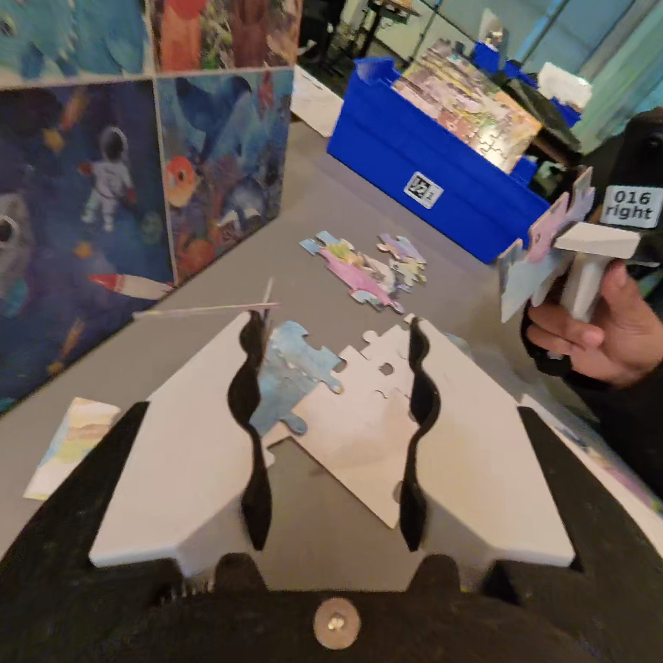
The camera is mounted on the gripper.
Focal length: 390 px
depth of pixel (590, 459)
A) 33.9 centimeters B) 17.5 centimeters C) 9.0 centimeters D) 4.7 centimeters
A
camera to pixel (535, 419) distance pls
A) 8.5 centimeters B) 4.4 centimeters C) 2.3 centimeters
A
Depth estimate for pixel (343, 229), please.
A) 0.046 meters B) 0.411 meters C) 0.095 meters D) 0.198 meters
B
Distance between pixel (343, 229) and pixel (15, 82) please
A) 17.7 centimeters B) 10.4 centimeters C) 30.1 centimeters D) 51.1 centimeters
C
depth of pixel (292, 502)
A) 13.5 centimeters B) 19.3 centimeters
B
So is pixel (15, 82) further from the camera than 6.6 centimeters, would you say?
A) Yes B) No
A
